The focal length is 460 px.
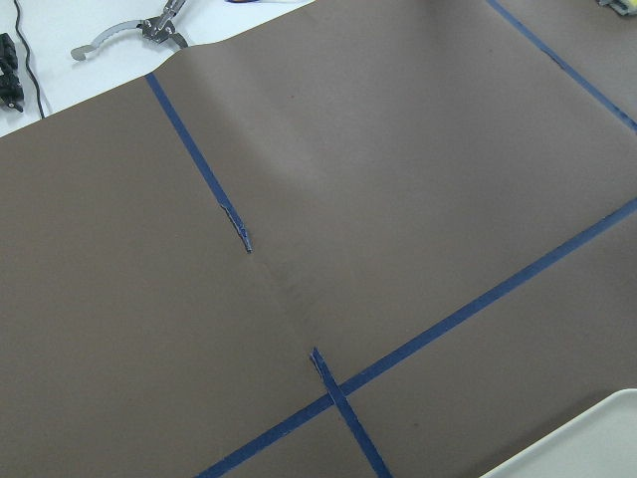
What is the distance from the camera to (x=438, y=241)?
424 mm

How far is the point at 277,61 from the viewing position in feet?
1.716

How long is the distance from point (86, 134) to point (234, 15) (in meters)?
0.313

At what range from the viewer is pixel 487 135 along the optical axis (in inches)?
18.59

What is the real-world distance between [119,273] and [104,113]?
191 mm

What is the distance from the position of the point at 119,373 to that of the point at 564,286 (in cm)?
38.5

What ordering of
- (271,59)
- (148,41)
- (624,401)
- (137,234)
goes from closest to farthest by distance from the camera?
(624,401) < (137,234) < (271,59) < (148,41)

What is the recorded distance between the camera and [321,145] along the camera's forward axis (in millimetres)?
472

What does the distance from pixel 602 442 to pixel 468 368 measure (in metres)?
0.109

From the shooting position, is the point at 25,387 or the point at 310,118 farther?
the point at 310,118

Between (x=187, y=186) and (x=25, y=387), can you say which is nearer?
(x=25, y=387)

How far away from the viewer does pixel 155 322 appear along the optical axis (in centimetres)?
39.9

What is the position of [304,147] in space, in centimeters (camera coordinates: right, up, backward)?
(-1.5, 9.6, -47.2)

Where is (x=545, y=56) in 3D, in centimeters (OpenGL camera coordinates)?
(25.3, 20.7, -51.6)

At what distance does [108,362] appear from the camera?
38.5 centimetres

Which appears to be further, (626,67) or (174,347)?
(626,67)

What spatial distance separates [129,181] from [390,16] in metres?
0.354

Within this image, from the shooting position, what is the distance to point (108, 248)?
1.410 ft

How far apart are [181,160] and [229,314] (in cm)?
17.1

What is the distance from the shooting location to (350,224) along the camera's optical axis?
434 mm

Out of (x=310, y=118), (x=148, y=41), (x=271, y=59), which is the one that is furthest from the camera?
(x=148, y=41)

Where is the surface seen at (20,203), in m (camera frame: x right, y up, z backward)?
(-0.293, 0.037, -0.452)

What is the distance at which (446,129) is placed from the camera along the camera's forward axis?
18.76 inches
